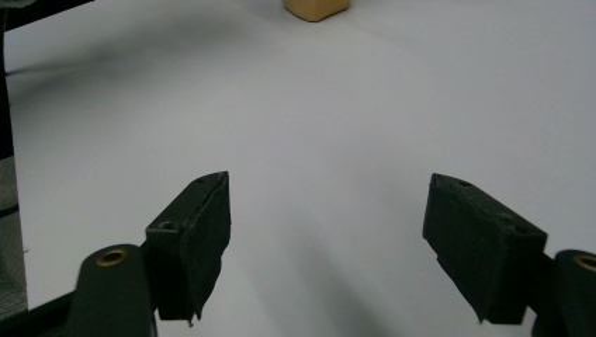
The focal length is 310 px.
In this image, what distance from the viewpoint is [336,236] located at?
0.562 ft

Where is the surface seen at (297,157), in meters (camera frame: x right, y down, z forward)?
(0.000, -0.007, 0.211)

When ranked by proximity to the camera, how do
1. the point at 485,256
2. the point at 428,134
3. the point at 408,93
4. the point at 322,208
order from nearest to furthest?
the point at 485,256, the point at 322,208, the point at 428,134, the point at 408,93

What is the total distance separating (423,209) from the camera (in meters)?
0.17

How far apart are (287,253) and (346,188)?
0.176 ft

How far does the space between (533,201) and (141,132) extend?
0.28 m

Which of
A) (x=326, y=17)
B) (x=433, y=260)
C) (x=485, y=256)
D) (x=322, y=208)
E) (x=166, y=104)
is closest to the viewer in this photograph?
(x=485, y=256)

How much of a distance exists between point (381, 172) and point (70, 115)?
11.29 inches

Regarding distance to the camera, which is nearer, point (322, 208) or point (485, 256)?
point (485, 256)

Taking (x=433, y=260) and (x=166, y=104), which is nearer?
(x=433, y=260)

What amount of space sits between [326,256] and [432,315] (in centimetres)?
5.6

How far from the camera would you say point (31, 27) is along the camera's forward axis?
0.43 metres

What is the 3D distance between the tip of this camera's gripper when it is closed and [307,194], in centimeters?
8.0

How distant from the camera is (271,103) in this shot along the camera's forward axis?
0.824ft

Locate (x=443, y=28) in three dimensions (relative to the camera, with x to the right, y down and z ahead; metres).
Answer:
(0.135, -0.129, 0.281)

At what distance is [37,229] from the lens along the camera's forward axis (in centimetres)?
20.8

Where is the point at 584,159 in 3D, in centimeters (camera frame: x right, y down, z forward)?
(16.7, -0.5, 17.7)

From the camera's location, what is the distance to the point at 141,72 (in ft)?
1.03

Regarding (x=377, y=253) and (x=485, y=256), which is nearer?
(x=485, y=256)

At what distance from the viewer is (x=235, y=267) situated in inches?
6.66

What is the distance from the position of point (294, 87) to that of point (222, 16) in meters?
0.18

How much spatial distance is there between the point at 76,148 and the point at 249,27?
21.0 centimetres

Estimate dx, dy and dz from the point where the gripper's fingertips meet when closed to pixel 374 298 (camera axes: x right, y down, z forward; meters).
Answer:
(0.029, 0.057, 0.036)

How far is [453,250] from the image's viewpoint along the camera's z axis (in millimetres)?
88

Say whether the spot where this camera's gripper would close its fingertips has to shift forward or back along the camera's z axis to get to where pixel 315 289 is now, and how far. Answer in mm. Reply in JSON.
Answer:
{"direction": "forward", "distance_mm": 43}

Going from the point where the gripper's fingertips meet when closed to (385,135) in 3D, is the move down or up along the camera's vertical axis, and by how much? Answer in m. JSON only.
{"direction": "up", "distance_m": 0.029}

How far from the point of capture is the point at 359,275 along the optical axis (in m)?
0.16
